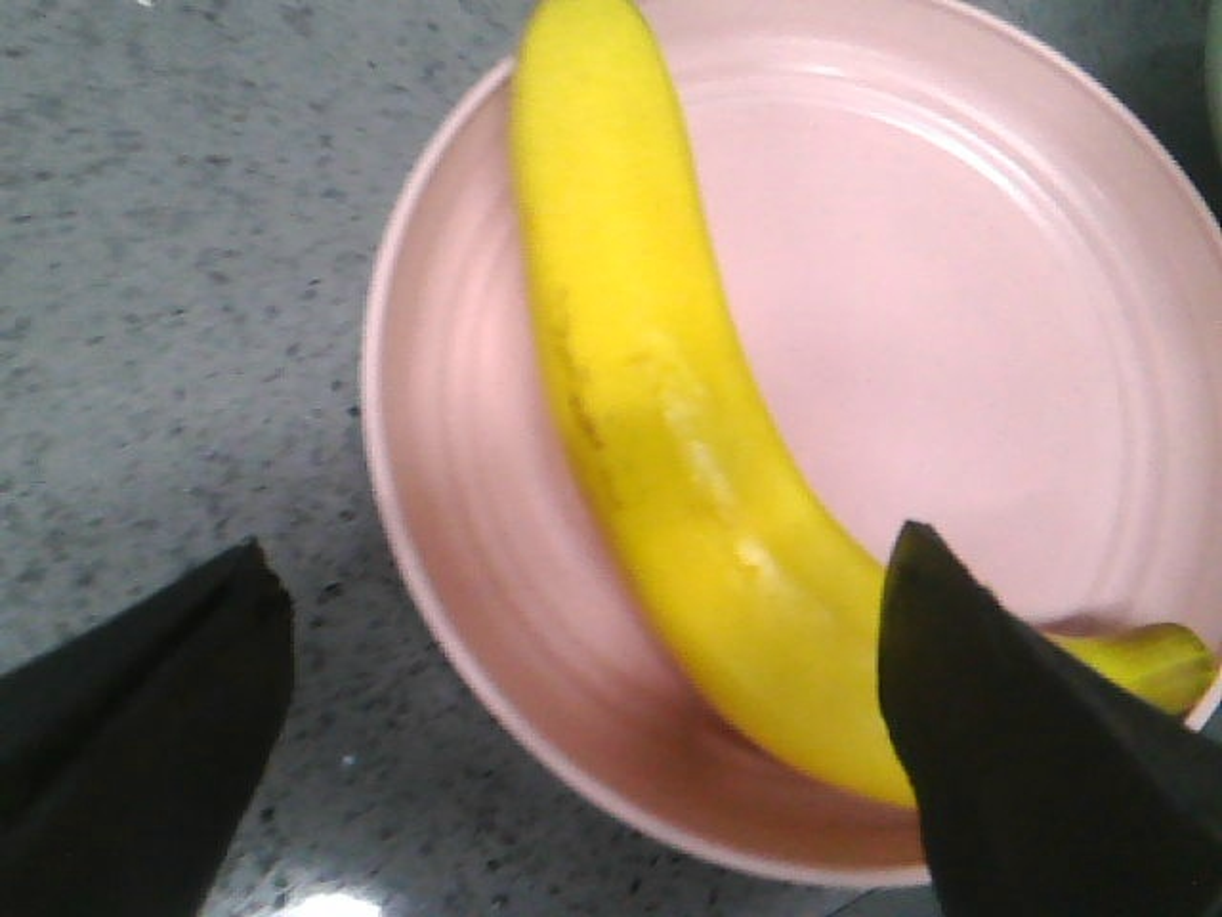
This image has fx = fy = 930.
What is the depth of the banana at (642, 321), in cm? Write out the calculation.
Actual span ≈ 15.5 cm
Opposite edges: (522, 41), (844, 788)
Span in the image = √((844 − 522)² + (788 − 41)²) = 813 px
Distance from the camera = focal length × actual span / span in the image = 930 × 15.5 / 813 = 17.7 cm
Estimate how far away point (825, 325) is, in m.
0.222
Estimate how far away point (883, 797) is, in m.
0.167
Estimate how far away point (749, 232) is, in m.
0.226
